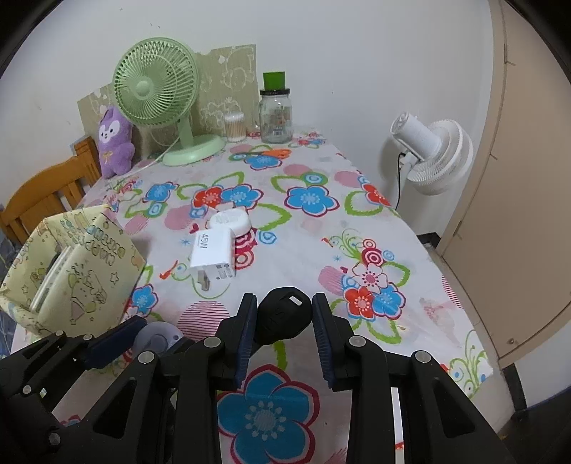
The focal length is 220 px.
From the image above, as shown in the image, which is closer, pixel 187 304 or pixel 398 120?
pixel 187 304

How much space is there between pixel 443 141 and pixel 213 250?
715mm

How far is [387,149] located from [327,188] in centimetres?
55.9

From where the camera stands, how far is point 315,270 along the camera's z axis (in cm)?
23.5

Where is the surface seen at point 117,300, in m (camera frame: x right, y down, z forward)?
(-0.182, 0.062, 0.185)

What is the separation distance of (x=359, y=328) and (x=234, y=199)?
0.260m

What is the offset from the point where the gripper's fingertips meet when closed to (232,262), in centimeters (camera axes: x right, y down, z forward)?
(-5.5, -1.8, 10.0)

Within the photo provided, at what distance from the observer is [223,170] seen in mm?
416

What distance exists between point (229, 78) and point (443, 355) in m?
0.731

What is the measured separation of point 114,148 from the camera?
0.434m

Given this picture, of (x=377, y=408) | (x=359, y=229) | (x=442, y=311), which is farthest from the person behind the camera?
(x=359, y=229)

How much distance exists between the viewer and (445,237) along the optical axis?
1.086m

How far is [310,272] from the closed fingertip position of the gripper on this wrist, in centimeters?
10.8

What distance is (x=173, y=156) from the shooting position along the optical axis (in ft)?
1.521

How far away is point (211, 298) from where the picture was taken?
0.214m

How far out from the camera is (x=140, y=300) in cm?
21.0

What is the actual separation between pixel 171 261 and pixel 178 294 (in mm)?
54

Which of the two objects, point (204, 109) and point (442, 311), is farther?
point (204, 109)

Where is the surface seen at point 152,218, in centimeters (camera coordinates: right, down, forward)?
(-21.7, -4.3, 31.7)

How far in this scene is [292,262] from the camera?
244mm

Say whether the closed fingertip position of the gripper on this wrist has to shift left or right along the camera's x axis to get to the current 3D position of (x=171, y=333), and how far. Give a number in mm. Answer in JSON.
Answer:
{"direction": "left", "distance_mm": 73}

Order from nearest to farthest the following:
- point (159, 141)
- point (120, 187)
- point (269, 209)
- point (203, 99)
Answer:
point (269, 209) → point (120, 187) → point (203, 99) → point (159, 141)

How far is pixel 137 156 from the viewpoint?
0.563 m

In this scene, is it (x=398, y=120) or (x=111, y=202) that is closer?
(x=111, y=202)

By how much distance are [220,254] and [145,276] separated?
4.43 inches

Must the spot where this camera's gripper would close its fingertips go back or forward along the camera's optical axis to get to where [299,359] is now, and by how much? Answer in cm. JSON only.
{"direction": "forward", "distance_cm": 3.9}

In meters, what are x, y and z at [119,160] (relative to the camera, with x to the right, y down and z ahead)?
(-0.461, -0.236, 0.456)
